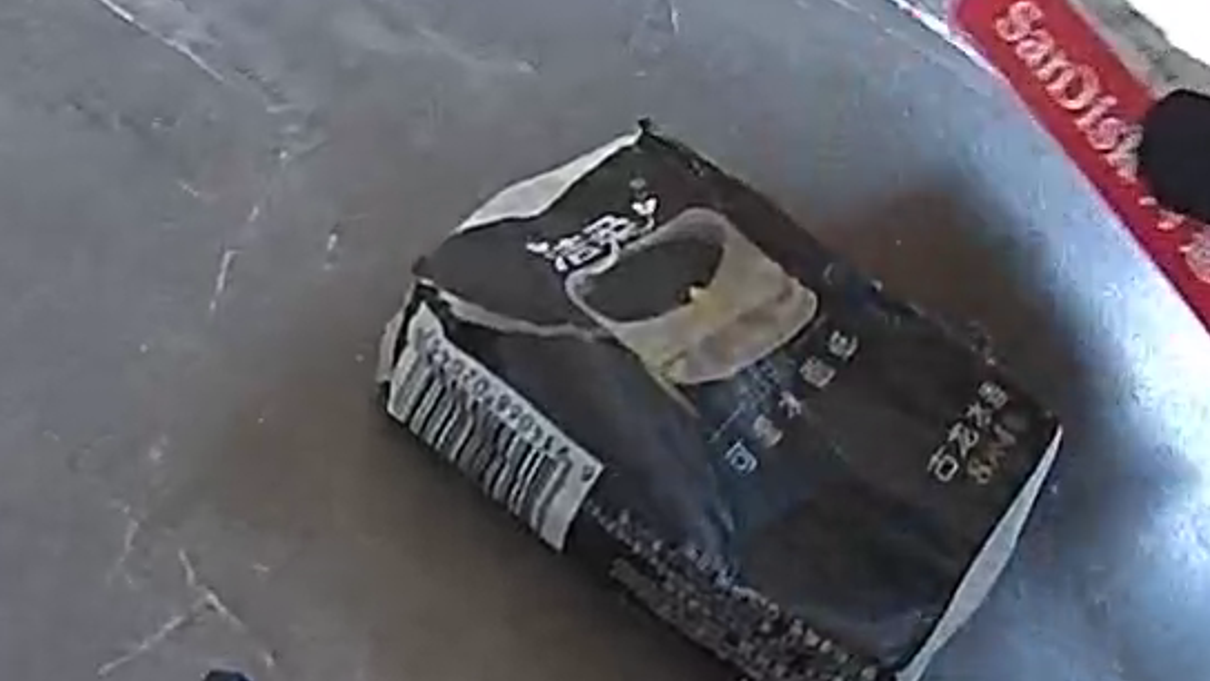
(1) If the camera image is displayed rotated a half-turn, which side, right or left, would the package be on relative to the crumpled black snack wrapper?
Solution: left
(2) Always grabbing the leftmost remaining item in view, which of the crumpled black snack wrapper or the package gets picked second?
Solution: the package
(3) If you pan a magnifier upward starting at the photo's bottom edge, which of the crumpled black snack wrapper or the package does it pass over first?
Solution: the crumpled black snack wrapper
(4) If you swept your eyes up from the bottom edge of the picture, which of the package or the crumpled black snack wrapper would you come to first?
Solution: the crumpled black snack wrapper
